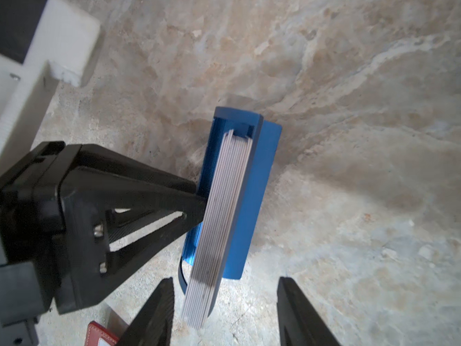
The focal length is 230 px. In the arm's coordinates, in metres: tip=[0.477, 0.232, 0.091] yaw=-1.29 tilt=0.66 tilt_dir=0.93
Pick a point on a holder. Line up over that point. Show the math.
Holder: at (96, 333)
Going straight down, the gripper lands at: (266, 242)
Gap right in the image: about -0.164 m
Gap up in the image: about -0.097 m
Image right, in the arm's axes = (cos(yaw), sin(yaw)) = (cos(-1.29), sin(-1.29)) = (0.277, -0.961)
Image up, in the arm's axes = (-sin(yaw), cos(yaw)) = (0.961, 0.277)
Move = gap right * image right + gap up * image up = -0.164 * (0.277, -0.961) + (-0.097) * (0.961, 0.277) = (-0.139, 0.131) m
Goal = tip + move = (0.477, 0.232) + (-0.139, 0.131) = (0.338, 0.363) m
Length of the move = sqrt((-0.139)^2 + 0.131^2) = 0.191 m
Already lined up (within 0.02 m)? 0.191 >= 0.02, so no
